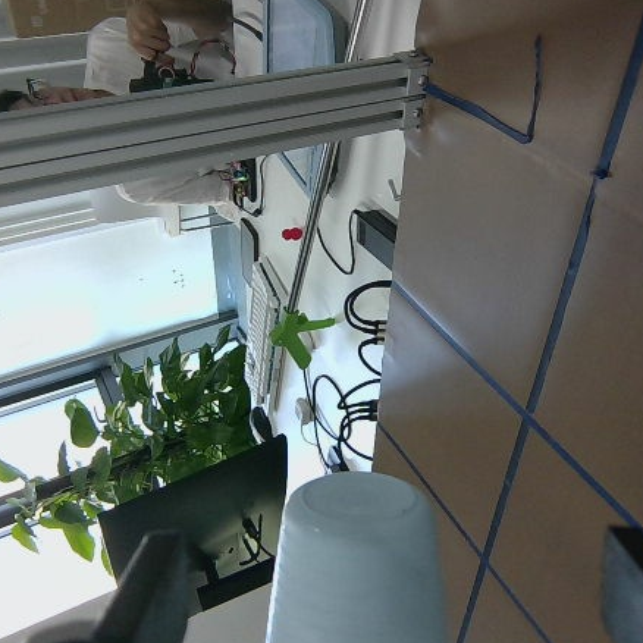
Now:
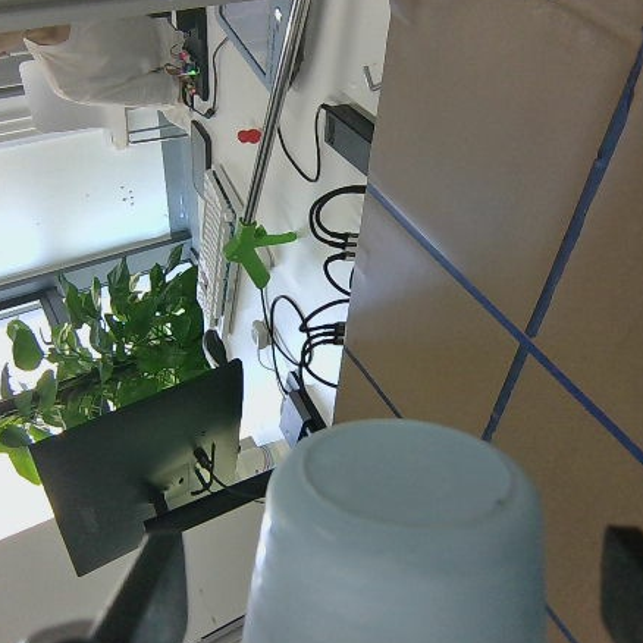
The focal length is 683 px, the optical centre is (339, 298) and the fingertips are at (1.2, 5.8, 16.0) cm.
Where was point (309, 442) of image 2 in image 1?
[308, 483]
